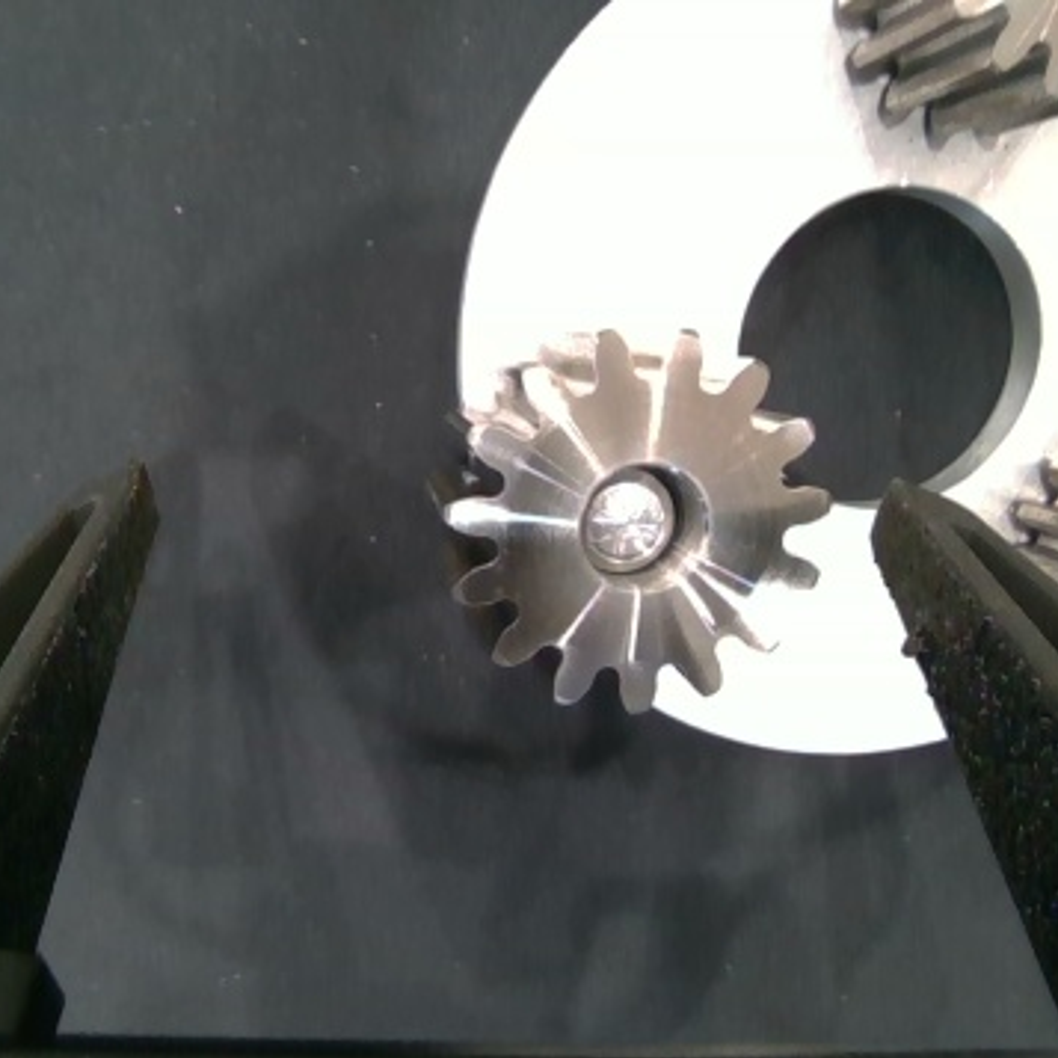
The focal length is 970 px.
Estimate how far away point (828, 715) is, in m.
0.158
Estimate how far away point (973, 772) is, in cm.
10.3
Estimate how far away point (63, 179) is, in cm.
14.3
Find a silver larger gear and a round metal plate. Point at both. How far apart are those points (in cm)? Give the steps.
Silver larger gear: pixel (635, 520), depth ≈ 12.1 cm
Round metal plate: pixel (703, 131), depth ≈ 13.7 cm
Difference in the image plane ≈ 5.7 cm
Depth difference = 13.7 − 12.1 = 1.6 cm
Total distance = √(difference in the image plane² + depth difference²) = √(5.7² + 1.6²) = 5.9 cm
